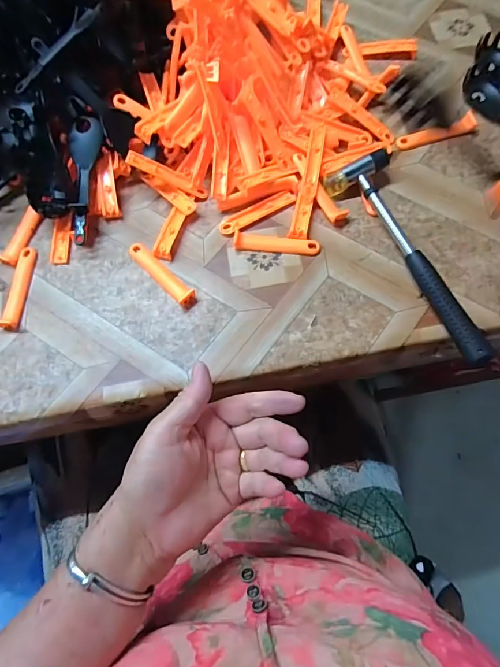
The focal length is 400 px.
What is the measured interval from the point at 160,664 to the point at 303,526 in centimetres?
21.0

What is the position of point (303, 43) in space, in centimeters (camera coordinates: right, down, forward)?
(5.1, -27.7, 37.8)

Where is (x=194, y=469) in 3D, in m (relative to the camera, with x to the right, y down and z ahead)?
(-0.038, 0.093, 0.272)

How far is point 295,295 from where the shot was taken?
0.34 meters

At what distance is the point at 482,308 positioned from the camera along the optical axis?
335 mm

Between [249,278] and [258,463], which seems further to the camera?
[249,278]

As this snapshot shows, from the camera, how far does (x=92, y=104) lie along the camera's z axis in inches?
13.60

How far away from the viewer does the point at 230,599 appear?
11.93 inches

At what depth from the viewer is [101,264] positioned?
35.4 centimetres

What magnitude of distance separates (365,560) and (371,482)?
0.271ft

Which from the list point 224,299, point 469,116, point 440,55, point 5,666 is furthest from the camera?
point 440,55

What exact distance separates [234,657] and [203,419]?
141mm

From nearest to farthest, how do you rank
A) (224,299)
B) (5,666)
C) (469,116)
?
1. (5,666)
2. (224,299)
3. (469,116)

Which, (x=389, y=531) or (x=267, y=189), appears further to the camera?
(x=389, y=531)

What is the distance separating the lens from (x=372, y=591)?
0.903 feet

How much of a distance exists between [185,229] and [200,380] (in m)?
0.16

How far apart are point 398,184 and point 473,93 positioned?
0.14m

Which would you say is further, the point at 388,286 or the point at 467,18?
the point at 467,18

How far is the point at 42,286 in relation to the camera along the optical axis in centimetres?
34.6

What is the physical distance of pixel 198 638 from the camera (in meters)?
0.25

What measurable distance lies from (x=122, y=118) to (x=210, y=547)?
1.344ft

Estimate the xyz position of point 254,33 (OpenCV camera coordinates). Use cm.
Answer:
(0.4, -26.8, 35.4)

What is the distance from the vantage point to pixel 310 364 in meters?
0.32
